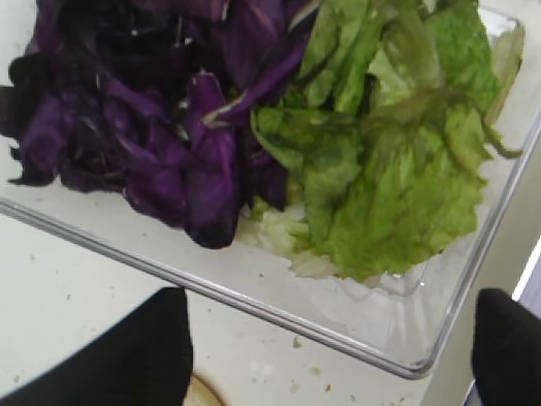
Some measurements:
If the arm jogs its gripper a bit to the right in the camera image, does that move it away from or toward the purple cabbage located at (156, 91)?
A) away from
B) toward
A)
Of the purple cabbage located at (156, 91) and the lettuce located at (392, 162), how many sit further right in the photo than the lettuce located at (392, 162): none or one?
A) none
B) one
A)
